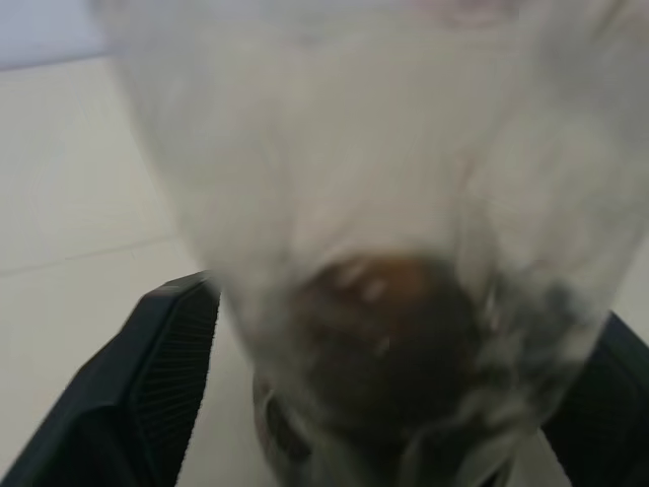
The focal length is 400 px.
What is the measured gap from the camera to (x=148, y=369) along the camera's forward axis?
6.1 cm

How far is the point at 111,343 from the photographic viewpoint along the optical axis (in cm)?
6.4

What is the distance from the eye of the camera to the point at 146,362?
0.061 metres

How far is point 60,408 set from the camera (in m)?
0.057

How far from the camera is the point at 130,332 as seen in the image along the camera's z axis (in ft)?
0.216

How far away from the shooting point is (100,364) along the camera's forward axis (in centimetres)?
6.0

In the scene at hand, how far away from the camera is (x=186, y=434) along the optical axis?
0.237 feet
